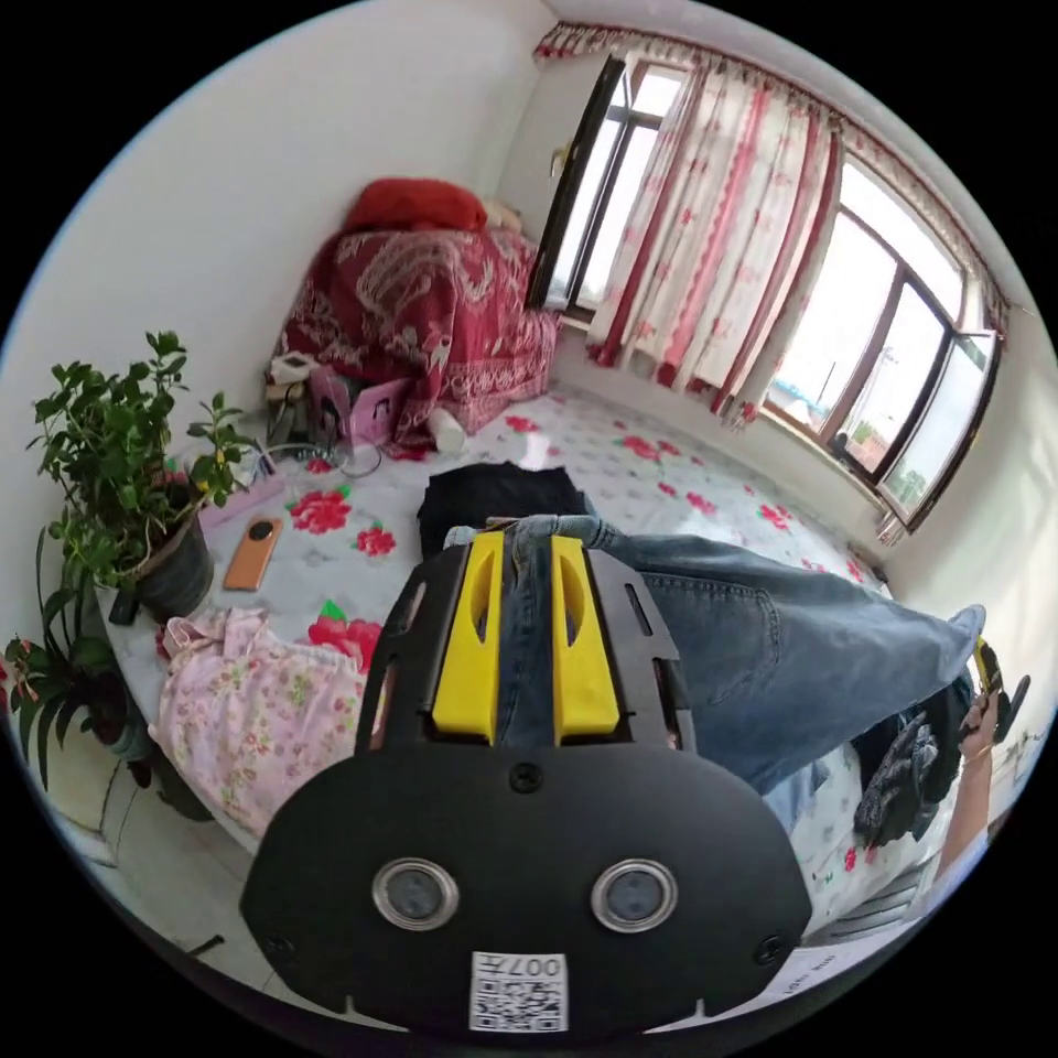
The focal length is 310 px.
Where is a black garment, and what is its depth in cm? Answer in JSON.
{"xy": [475, 494], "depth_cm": 93.9}
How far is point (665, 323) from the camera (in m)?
1.78
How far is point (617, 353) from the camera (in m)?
2.02
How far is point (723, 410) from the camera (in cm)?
208.7
